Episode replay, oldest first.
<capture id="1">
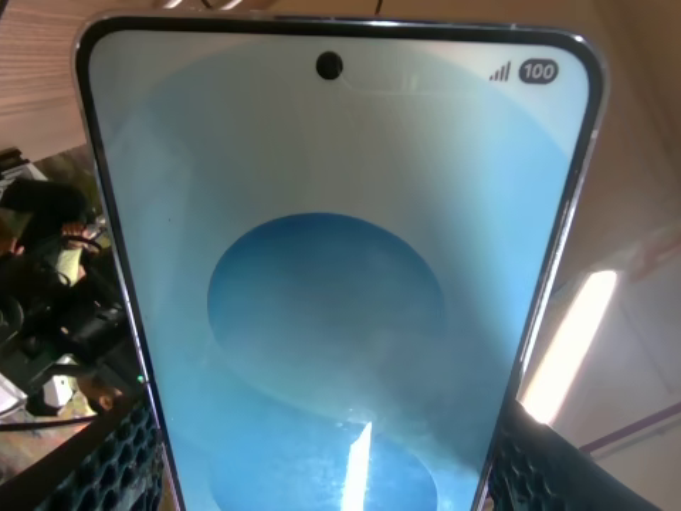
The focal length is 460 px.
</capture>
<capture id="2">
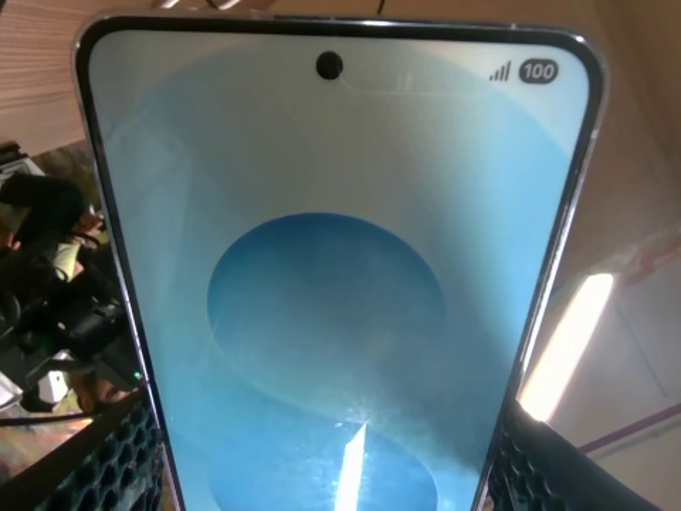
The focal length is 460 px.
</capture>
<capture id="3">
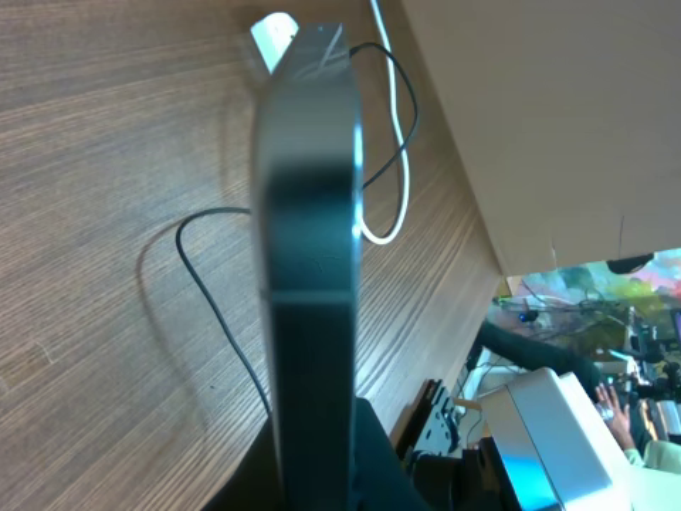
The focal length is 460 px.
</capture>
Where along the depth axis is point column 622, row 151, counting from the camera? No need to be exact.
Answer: I'd estimate 74 cm.
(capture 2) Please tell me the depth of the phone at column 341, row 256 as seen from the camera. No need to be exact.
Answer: It's about 7 cm away.
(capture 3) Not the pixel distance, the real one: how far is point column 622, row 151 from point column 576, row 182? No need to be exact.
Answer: Approximately 8 cm.
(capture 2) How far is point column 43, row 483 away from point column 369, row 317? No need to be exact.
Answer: Somewhere around 5 cm.
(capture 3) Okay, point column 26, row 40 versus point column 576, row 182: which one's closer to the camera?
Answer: That would be point column 26, row 40.
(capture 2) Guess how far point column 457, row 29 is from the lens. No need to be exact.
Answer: 6 cm.
